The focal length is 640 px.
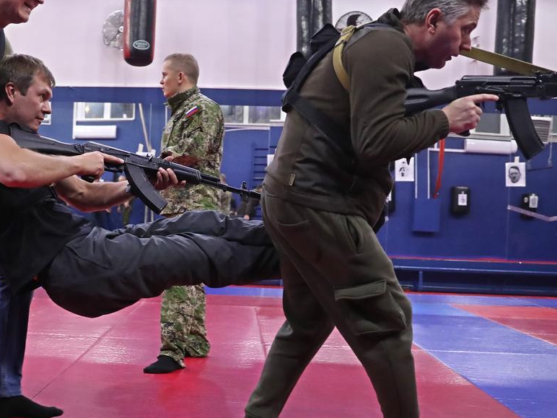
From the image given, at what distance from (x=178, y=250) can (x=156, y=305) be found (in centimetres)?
477

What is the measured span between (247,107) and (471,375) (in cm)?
657

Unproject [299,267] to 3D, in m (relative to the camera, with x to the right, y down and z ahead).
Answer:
(0.07, 0.20, 2.19)

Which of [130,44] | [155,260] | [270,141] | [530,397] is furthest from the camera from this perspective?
[270,141]

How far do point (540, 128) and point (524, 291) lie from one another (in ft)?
9.08

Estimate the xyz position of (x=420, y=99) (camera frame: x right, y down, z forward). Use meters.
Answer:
(0.46, -0.35, 2.08)

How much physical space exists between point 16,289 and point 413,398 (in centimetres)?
142

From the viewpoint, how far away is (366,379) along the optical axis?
12.3 feet

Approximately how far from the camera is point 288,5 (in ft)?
24.0

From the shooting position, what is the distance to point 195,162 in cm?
386

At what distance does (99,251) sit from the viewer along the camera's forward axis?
2.29 m

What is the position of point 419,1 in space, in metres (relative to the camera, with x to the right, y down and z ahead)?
(0.46, -0.68, 2.11)

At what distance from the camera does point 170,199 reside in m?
3.95

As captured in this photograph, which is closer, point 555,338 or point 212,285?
point 212,285

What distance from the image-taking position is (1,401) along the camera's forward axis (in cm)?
248

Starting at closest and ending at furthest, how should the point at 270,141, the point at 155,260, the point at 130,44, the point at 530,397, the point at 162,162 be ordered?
the point at 155,260, the point at 162,162, the point at 530,397, the point at 130,44, the point at 270,141

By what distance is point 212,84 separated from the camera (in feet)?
24.2

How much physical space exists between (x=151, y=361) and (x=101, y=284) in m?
1.89

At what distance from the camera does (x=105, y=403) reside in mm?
2966

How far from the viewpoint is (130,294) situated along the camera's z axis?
89.3 inches

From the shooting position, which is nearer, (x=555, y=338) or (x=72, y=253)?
(x=72, y=253)

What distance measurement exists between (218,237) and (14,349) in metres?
0.96
